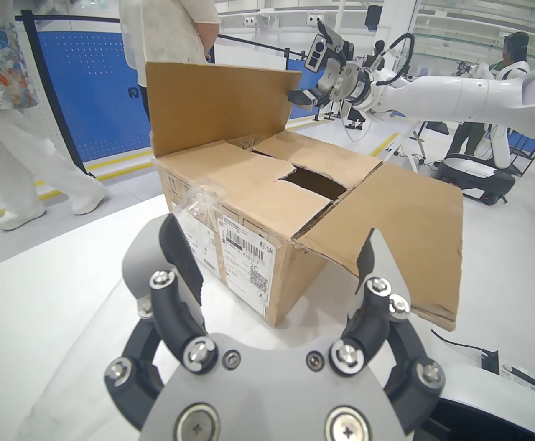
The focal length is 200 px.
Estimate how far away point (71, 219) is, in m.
1.263
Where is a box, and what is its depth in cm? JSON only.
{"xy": [273, 202], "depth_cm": 21.0}
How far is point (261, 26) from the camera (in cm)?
500.6
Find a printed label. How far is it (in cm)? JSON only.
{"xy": [248, 254], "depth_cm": 22.5}
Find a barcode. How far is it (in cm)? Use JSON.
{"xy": [233, 238], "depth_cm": 22.9}
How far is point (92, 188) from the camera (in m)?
1.387
